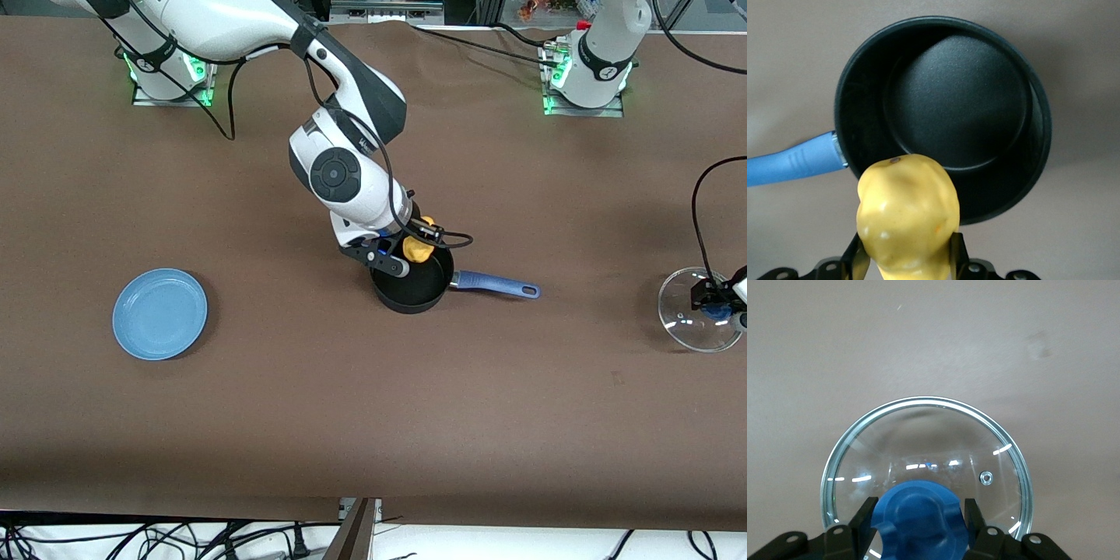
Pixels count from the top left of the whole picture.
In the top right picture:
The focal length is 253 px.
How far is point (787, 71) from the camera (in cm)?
29.9
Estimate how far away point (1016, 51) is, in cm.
15.5
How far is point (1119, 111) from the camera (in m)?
0.23
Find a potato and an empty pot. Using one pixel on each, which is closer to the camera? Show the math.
Potato: pixel (908, 223), depth ~ 12.9 cm
Empty pot: pixel (958, 99), depth ~ 25.0 cm
Depths: 12.9 < 25.0
Closer: potato
